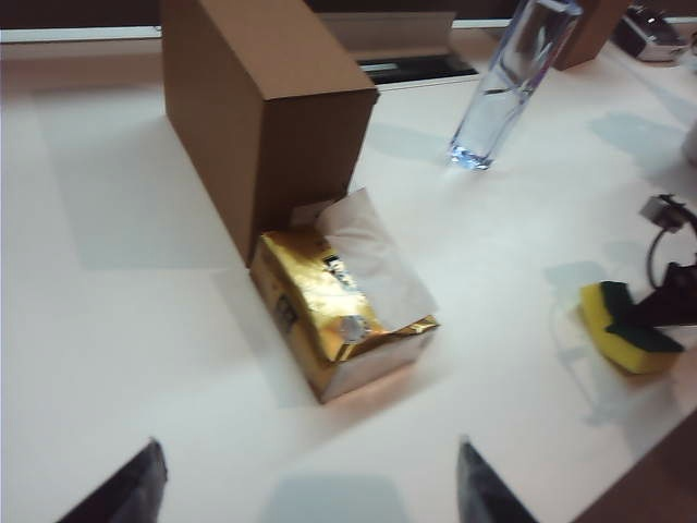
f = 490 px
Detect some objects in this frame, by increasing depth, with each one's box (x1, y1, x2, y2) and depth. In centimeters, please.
1. brown cardboard box: [161, 0, 377, 264], 32.7 cm
2. gold cardboard box: [250, 227, 438, 403], 35.9 cm
3. clear glass: [450, 0, 583, 169], 51.6 cm
4. brown cardboard box: [554, 0, 632, 70], 90.8 cm

